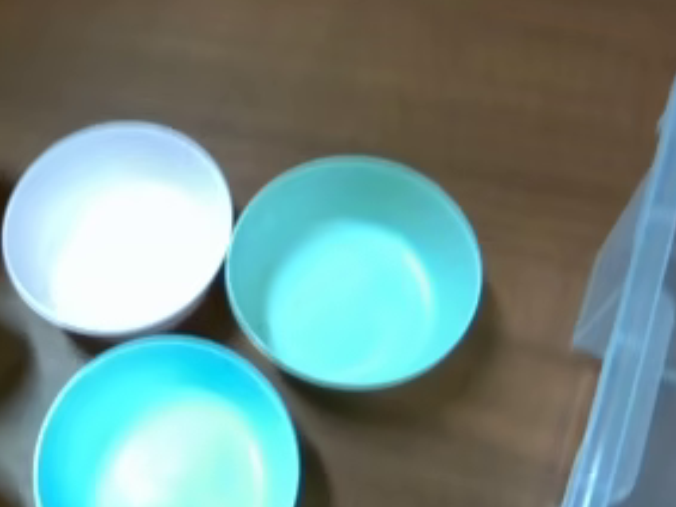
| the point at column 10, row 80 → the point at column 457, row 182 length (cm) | 28.5 |
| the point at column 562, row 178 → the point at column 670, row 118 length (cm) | 14.1 |
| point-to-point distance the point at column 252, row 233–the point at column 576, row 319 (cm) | 17.0 |
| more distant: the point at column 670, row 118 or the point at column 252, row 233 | point at column 252, row 233 |
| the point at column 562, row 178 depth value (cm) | 46.0 |
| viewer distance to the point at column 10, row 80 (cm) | 47.7 |
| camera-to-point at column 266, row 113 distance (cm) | 47.2 |
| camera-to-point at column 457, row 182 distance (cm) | 45.7 |
